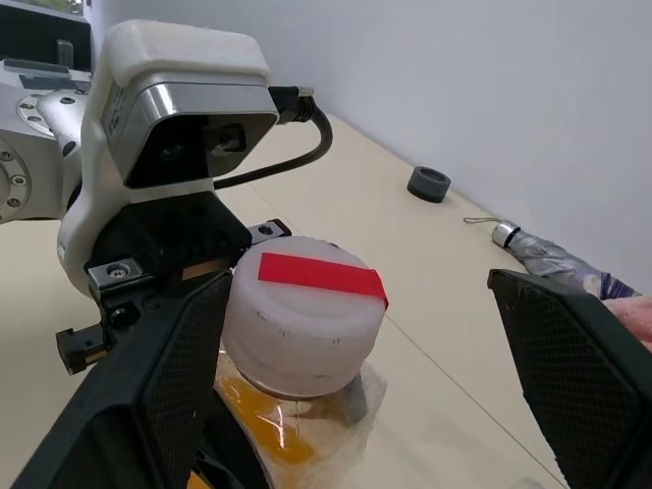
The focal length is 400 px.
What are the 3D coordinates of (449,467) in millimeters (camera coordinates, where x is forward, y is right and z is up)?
(261, 85, -147)

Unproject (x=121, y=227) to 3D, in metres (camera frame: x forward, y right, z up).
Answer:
(0.144, -0.072, 0.006)

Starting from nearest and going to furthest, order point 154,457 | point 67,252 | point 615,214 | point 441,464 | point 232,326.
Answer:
point 154,457
point 232,326
point 67,252
point 441,464
point 615,214

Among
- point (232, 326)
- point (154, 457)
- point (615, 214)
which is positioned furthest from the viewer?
point (615, 214)

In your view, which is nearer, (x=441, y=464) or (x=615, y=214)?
(x=441, y=464)

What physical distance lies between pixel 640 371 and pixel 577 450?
19 millimetres

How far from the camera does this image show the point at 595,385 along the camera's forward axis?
65 millimetres

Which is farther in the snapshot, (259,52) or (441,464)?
(441,464)

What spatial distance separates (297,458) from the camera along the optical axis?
0.114m

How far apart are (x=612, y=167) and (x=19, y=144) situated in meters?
0.678

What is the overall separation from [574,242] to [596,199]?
72 mm

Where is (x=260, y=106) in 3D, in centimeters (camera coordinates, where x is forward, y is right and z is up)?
(12.0, -1.8, 4.1)

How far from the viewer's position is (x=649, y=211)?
21.33 inches

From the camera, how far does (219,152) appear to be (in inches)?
5.26

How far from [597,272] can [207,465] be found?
555 millimetres

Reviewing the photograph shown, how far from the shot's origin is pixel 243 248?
0.488 feet

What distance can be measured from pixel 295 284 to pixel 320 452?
52 mm

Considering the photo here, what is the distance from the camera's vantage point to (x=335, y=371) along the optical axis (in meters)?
0.105

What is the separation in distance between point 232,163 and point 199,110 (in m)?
0.039

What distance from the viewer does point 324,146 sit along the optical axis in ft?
0.683

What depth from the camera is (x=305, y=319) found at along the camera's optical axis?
100 mm

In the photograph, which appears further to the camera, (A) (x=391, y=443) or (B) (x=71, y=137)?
(A) (x=391, y=443)

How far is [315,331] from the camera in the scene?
0.322ft
